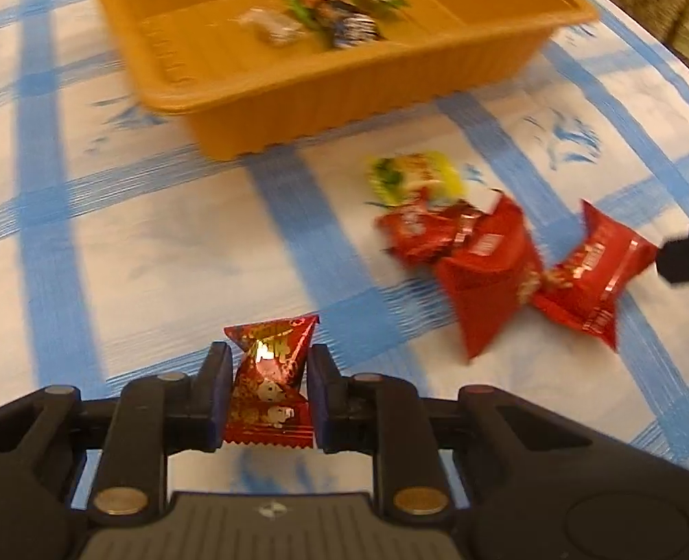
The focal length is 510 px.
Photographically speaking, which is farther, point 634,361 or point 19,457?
point 634,361

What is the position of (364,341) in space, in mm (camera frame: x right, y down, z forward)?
(8, 25, 208)

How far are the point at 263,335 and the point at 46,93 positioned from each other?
0.756 ft

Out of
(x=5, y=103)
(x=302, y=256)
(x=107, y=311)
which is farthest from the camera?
(x=5, y=103)

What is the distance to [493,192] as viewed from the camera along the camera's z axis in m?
0.257

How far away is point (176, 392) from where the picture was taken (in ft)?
0.316

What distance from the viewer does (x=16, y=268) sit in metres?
0.202

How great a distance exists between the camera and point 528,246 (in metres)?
0.200

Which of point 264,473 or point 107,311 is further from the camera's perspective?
point 107,311

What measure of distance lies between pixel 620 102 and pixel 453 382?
0.844ft

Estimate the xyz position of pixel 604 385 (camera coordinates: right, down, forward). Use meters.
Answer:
(0.119, 0.050, 0.209)

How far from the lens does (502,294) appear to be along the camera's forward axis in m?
0.197

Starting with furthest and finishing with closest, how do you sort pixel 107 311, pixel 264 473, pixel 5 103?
pixel 5 103
pixel 107 311
pixel 264 473

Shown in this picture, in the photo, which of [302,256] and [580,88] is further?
[580,88]

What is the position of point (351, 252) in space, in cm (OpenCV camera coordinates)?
(0.3, -1.2, 22.8)

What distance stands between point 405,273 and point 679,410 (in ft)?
0.510

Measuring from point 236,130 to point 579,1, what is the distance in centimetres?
23.2

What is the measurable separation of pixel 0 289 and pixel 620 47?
0.480 meters

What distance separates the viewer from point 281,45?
29.3cm

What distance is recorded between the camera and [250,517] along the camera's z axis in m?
0.060

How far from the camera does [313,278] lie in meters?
0.219

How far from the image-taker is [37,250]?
0.209 meters

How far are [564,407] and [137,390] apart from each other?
0.583 feet
